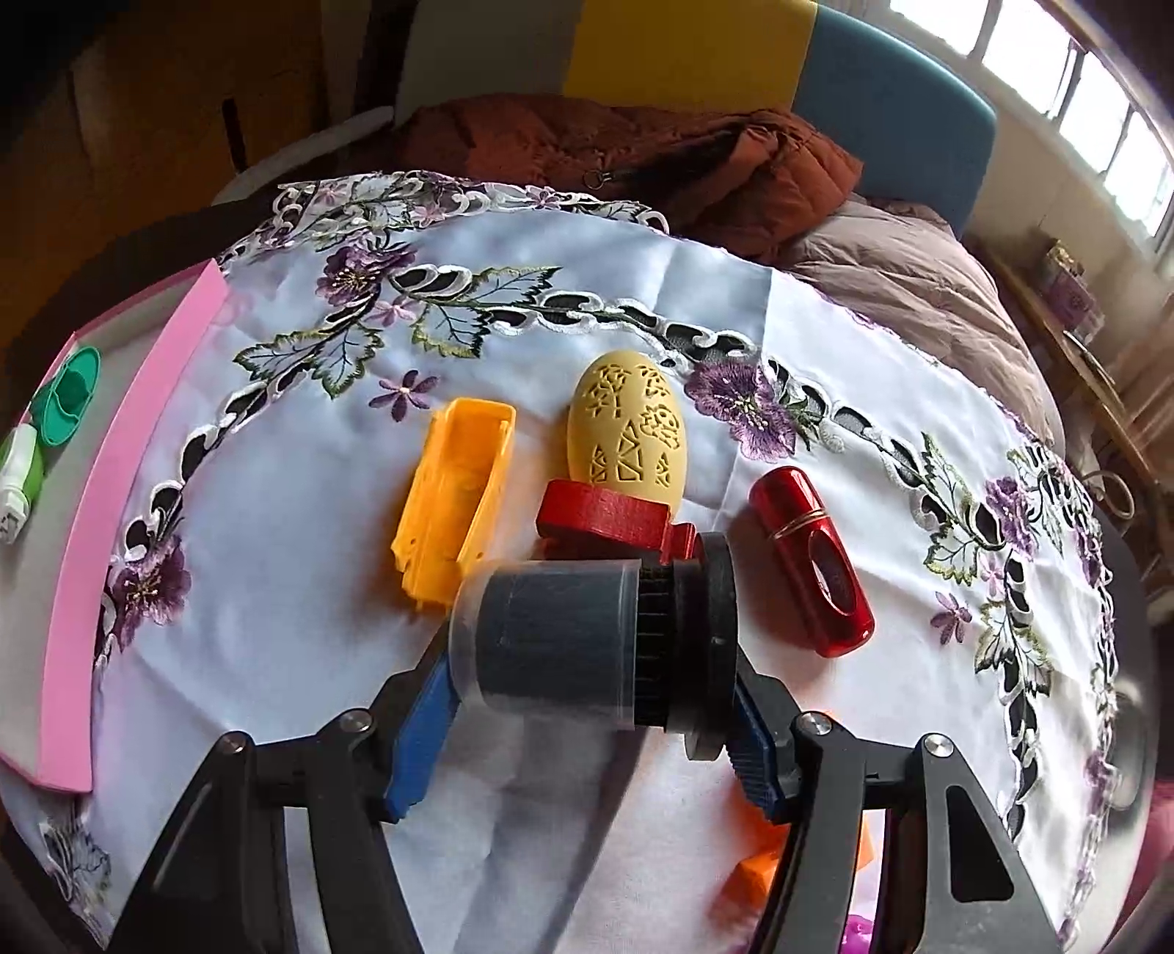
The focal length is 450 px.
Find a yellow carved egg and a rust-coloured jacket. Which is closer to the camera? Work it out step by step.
Yellow carved egg: pixel (628, 434), depth: about 14.7 cm
Rust-coloured jacket: pixel (661, 162), depth: about 39.7 cm
Depths: 14.7 < 39.7
Closer to the camera: yellow carved egg
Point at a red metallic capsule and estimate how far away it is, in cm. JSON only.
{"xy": [811, 558], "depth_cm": 14.1}
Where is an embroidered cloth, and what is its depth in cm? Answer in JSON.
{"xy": [294, 588], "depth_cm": 12.9}
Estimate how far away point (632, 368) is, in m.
0.161
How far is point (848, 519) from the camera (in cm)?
17.3
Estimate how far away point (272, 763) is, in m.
0.062
